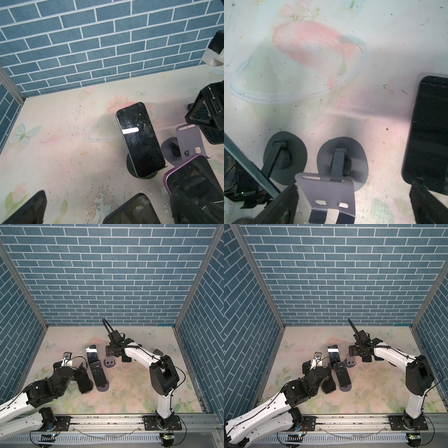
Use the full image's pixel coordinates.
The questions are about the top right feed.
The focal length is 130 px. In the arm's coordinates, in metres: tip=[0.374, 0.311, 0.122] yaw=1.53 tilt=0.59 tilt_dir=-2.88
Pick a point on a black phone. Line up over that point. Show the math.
Black phone: at (439, 133)
Where the gripper would land: (364, 158)
Error right in the picture ≈ 0.106 m
Error up in the picture ≈ 0.035 m
Picture right, in the arm's axes = (cos(yaw), sin(yaw)) = (cos(1.53), sin(1.53)) = (0.041, 0.999)
Picture up, in the arm's axes = (-sin(yaw), cos(yaw)) = (-0.999, 0.041)
Move = error right × picture right + error up × picture up = 0.106 × (0.041, 0.999) + 0.035 × (-0.999, 0.041) = (-0.031, 0.107) m
New position = tip + move = (0.374, 0.311) + (-0.031, 0.107) = (0.343, 0.418) m
Length of the move = √((-0.031)² + 0.107²) = 0.111 m
Already lined up (within 0.02 m)? 0.111 ≥ 0.02, so no
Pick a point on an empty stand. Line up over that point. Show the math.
Empty stand: at (327, 195)
Where the gripper would land: (364, 158)
Error right in the picture ≈ -0.036 m
Error up in the picture ≈ -0.026 m
Picture right, in the arm's axes = (cos(yaw), sin(yaw)) = (cos(1.53), sin(1.53)) = (0.041, 0.999)
Picture up, in the arm's axes = (-sin(yaw), cos(yaw)) = (-0.999, 0.041)
Move = error right × picture right + error up × picture up = -0.036 × (0.041, 0.999) + (-0.026) × (-0.999, 0.041) = (0.024, -0.037) m
New position = tip + move = (0.374, 0.311) + (0.024, -0.037) = (0.398, 0.274) m
Length of the move = √(0.024² + (-0.037)²) = 0.044 m
Already lined up (within 0.02 m)? 0.044 ≥ 0.02, so no
